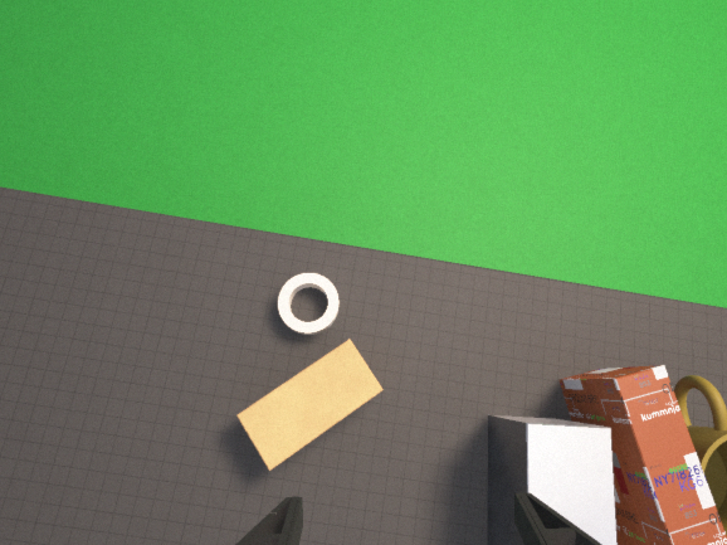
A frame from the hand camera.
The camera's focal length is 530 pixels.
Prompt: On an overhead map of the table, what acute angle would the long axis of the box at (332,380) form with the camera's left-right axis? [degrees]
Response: 34 degrees

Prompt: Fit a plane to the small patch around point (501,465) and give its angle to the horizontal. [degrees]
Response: 90 degrees

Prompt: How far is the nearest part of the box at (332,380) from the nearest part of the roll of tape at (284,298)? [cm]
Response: 2.0cm

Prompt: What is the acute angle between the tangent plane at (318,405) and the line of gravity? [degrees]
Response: 90 degrees

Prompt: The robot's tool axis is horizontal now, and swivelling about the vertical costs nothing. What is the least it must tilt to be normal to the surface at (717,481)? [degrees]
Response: 90 degrees

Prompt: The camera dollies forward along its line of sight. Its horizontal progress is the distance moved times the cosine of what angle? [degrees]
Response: 78 degrees

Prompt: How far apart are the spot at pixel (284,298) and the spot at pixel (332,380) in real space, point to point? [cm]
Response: 7.9cm

